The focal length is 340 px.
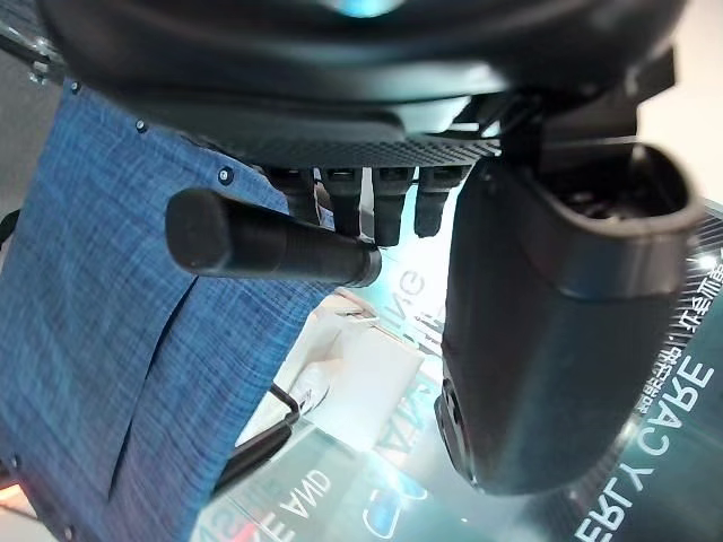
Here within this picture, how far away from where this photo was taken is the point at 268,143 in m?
0.069

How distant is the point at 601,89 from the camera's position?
4.8 cm

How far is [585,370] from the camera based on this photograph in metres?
0.051

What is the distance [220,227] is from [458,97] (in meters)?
0.052

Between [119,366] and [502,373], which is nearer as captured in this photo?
[502,373]

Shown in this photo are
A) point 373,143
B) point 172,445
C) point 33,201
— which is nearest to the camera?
point 373,143

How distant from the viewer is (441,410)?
9.3cm

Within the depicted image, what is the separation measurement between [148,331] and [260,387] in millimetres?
127

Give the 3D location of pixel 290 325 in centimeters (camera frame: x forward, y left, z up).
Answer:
(25.0, 6.4, -3.3)

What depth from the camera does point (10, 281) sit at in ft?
1.288

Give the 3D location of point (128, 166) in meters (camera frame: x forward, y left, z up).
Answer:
(0.336, 0.246, 0.112)

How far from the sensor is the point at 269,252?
0.084m

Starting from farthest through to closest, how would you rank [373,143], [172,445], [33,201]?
[33,201] → [172,445] → [373,143]

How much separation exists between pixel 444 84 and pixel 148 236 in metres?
0.344

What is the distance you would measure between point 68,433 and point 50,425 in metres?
0.034

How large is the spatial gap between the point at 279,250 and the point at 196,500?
0.910 feet

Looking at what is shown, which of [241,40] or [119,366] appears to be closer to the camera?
[241,40]

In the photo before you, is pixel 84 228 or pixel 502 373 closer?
pixel 502 373

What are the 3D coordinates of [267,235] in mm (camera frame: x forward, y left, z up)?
(82, 27, 11)

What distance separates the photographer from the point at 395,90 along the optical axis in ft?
0.164

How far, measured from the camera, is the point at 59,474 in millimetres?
342

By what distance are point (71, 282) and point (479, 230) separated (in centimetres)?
43.9

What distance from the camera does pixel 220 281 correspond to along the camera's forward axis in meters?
0.280
